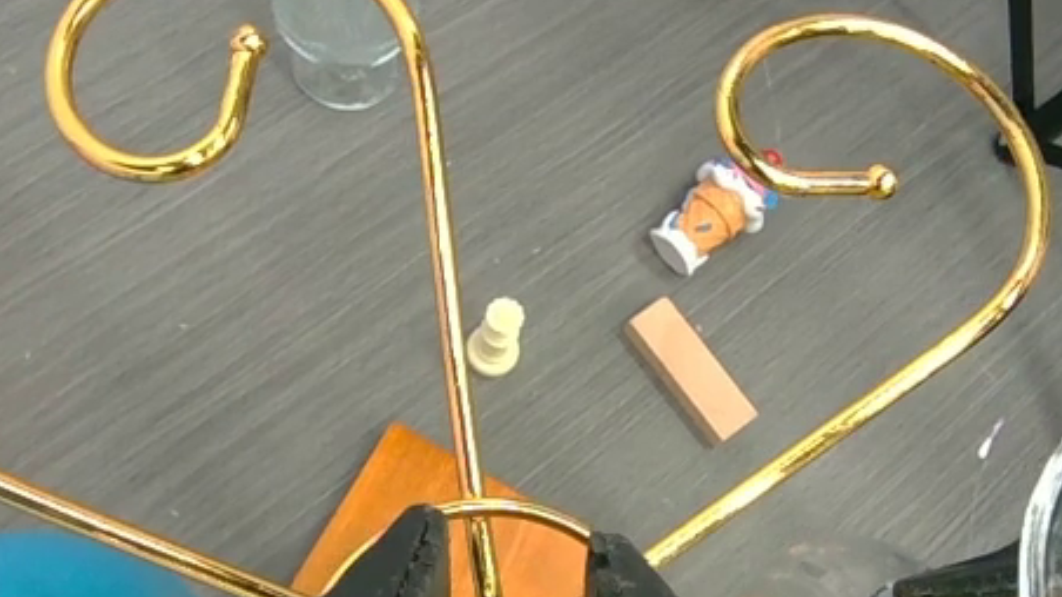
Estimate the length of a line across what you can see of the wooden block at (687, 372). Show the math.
True size ≈ 7.5 cm
Edges: (641, 311), (734, 433)
Size in the image = √((734 − 641)² + (433 − 311)²) = 153 px
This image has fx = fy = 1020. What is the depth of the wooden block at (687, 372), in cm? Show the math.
Depth = focal length × true size ÷ size in the image = 1020 × 7.5 ÷ 153 = 50.0 cm
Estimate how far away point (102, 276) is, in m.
0.476
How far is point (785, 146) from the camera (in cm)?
55.9
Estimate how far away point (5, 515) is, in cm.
44.1
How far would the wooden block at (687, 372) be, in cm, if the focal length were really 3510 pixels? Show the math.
Depth = focal length × true size ÷ size in the image = 3510 × 7.5 ÷ 153 = 172.1 cm
